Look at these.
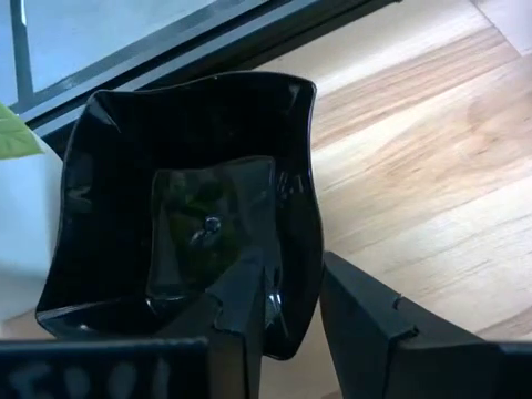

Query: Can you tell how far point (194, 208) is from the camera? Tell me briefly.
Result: Point (194, 208) sits 5.8 in from the camera.
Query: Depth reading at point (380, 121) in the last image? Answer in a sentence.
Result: Point (380, 121) in the last image has a depth from the camera of 5.7 in.
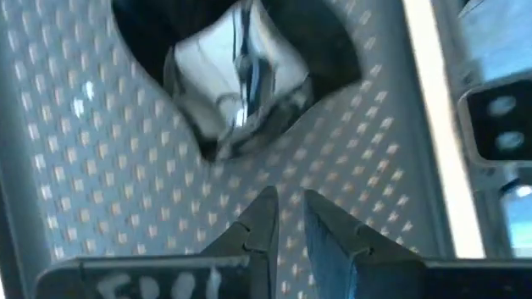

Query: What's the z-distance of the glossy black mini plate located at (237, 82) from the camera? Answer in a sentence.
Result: The camera's distance to the glossy black mini plate located at (237, 82) comes out to 5.8 in.
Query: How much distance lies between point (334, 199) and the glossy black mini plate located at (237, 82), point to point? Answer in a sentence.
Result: The distance separating point (334, 199) and the glossy black mini plate located at (237, 82) is roughly 3.3 in.
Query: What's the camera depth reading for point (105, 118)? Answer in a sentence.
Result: As far as I can tell, point (105, 118) is 5.7 in from the camera.
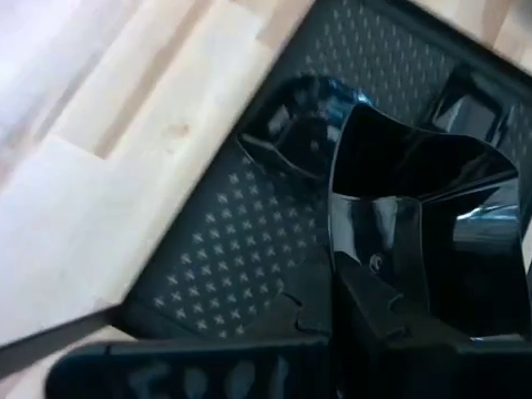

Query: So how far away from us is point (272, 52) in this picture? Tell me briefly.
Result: Along the camera's viewing axis, point (272, 52) is 11.0 in out.
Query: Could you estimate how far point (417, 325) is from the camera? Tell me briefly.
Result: The camera sees point (417, 325) at a depth of 2.4 in.
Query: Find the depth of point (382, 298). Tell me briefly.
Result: The camera's distance to point (382, 298) comes out to 2.8 in.
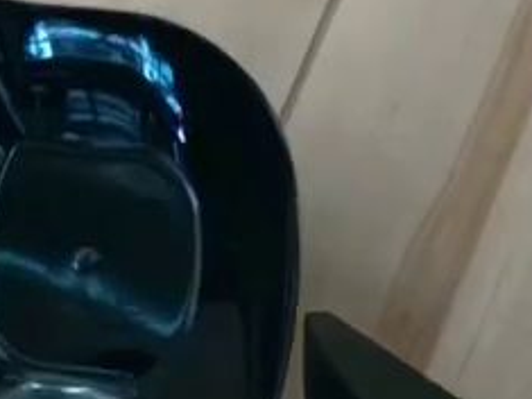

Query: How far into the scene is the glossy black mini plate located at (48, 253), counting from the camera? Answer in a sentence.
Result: Measured from the camera, the glossy black mini plate located at (48, 253) is 5.7 in away.
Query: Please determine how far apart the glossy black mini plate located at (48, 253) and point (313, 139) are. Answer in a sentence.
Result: The real-world distance between the glossy black mini plate located at (48, 253) and point (313, 139) is approximately 2.3 in.
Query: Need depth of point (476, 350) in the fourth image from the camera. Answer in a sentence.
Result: The camera sees point (476, 350) in the fourth image at a depth of 5.5 in.
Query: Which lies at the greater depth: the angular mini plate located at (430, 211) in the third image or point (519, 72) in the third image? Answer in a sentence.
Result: Comparing point (519, 72) in the third image and the angular mini plate located at (430, 211) in the third image, the more distant object is point (519, 72) in the third image.
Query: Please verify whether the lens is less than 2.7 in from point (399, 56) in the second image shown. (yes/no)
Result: No.
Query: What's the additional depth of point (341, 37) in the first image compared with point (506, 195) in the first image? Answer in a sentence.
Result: Point (341, 37) in the first image is more remote from the camera than point (506, 195) in the first image by 1.6 in.
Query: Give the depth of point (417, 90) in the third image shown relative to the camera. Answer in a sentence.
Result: Along the camera's viewing axis, point (417, 90) in the third image shown is 11.1 in out.
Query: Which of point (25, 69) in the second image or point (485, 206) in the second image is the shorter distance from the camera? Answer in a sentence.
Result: Depth-wise, of point (25, 69) in the second image and point (485, 206) in the second image, the nearer is point (25, 69) in the second image.
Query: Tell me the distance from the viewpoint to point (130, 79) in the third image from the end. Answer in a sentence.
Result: The z-distance from the camera to point (130, 79) in the third image from the end is 5.8 in.
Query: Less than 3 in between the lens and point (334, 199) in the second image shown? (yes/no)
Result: No.
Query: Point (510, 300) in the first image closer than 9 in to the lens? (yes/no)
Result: Yes.
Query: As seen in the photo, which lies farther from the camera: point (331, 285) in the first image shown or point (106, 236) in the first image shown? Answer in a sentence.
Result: As for point (331, 285) in the first image shown and point (106, 236) in the first image shown, the farther away is point (106, 236) in the first image shown.
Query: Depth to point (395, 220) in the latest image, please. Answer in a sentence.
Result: Point (395, 220) in the latest image sits 5.7 in from the camera.
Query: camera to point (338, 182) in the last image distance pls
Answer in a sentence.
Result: The depth of point (338, 182) in the last image is 5.8 in.
